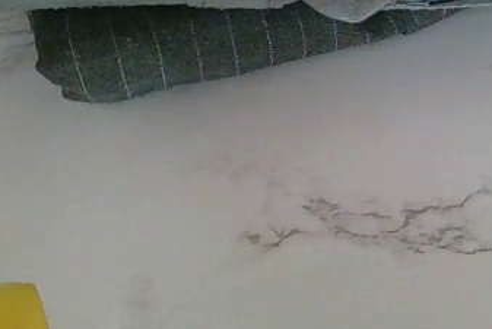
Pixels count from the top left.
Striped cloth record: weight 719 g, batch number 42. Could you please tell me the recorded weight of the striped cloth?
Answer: The striped cloth's recorded weight is 719 g.
Needed: the hand-frame displacement taking the fingertips to the spot seen at (165, 54).
Answer: left: 5.1 cm, up: 0.9 cm, forward: 9.6 cm
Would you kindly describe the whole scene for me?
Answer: A pale surface with brownish, branching vein-like markings fills most of the view. A dark grey-green item with thin light stripes lies along the top edge, next to some paler material. Part of a plain yellow object shows in the bottom left corner.
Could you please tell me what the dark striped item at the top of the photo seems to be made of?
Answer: Woven fabric
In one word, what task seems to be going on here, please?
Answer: Folding
